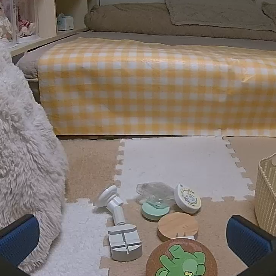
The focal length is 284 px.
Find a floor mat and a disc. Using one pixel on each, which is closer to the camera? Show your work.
Floor mat: at (173, 165), depth ≈ 65.5 cm
Disc: at (178, 226), depth ≈ 44.7 cm
Depths: 44.7 < 65.5
Answer: disc
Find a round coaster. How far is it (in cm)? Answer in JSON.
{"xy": [181, 266], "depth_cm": 36.0}
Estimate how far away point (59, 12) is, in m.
1.62
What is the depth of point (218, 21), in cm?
163.8
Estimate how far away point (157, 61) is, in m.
0.69
